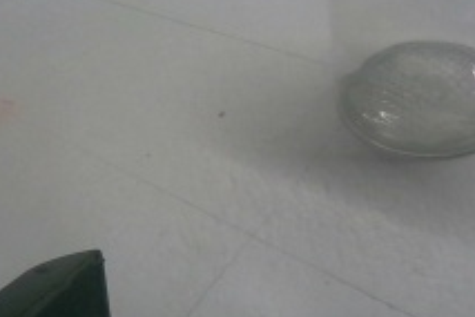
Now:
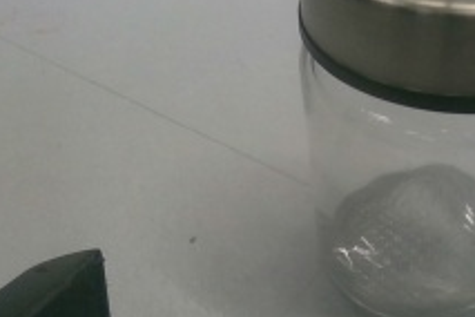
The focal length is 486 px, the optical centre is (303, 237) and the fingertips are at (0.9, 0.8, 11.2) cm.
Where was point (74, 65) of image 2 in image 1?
out of view
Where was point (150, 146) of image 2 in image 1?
[172, 46]
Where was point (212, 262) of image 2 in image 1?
[242, 129]
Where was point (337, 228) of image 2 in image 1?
[358, 87]
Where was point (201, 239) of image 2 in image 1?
[229, 113]
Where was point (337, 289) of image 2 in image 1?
[359, 137]
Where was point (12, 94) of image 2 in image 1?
[33, 17]
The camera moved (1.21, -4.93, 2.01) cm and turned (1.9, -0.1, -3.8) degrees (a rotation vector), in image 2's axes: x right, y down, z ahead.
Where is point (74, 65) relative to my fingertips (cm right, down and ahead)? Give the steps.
Match in image 1: out of view, so can't triangulate
Depth: about 27.2 cm
Right of the camera = (x - centre x) * depth / focal length = (74 - 303) * 27.2 / 486 = -12.8 cm
Down from the camera = (y - centre y) * depth / focal length = (65 - 237) * 27.2 / 486 = -9.6 cm
From the fingertips = (right, down, depth) - fingertips = (-12.8, -9.6, 27.2) - (0.9, 0.8, 11.2) = (-13.7, -10.4, 16.0) cm
Would closing now pinch that exact spot? no
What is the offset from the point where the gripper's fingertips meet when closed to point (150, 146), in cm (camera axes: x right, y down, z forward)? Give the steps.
Match in image 1: (172, 46)
Lens distortion: small
With the camera's turn undone = (172, 46) rotated by (-1.9, 0.1, 3.8) degrees = (187, 56)
Shift in y = 56 - 146 = -90 px
Pixels from centre = 56 - 237 = -181 px
Depth = (focal length * move down - pixels from centre * move ahead) / shift = (486 * (-4.93) - (-181) * 2.01) / (-90) = (-2395.98 - (-363.81)) / (-90) = -2032.17 / (-90) = 22.6 cm
Right of the camera = (x - centre x) * depth / focal length = (150 - 303) * 22.6 / 486 = -7.1 cm
Down from the camera = (y - centre y) * depth / focal length = (146 - 237) * 22.6 / 486 = -4.2 cm
From the fingertips = (right, down, depth) - fingertips = (-7.1, -4.2, 22.6) - (0.9, 0.8, 11.2) = (-8.0, -5.0, 11.4) cm
Would closing now pinch that exact spot? no
